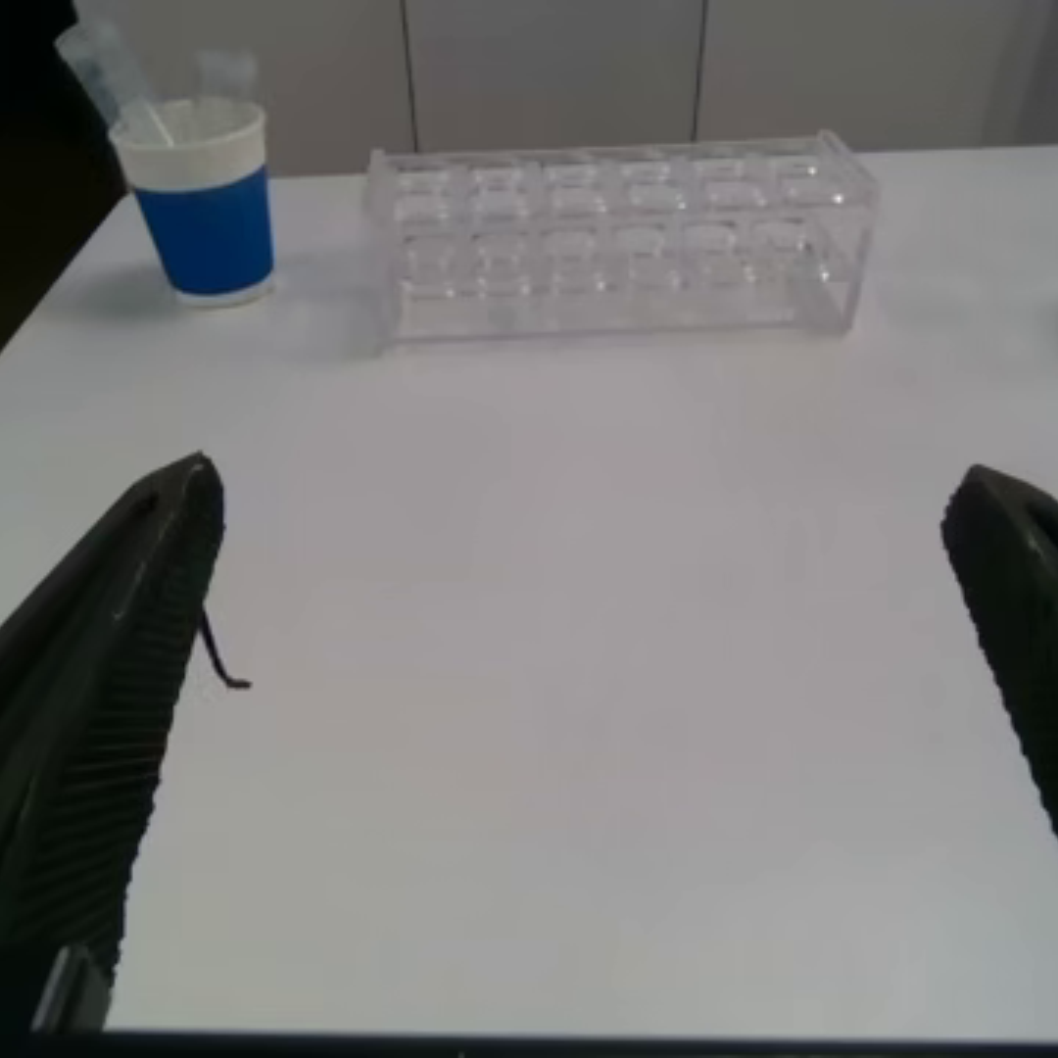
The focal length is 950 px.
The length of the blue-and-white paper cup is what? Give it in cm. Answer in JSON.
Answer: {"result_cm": 10.6}
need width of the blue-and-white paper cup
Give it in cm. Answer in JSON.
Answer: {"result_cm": 6.6}
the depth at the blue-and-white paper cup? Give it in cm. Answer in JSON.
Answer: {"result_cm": 46.9}
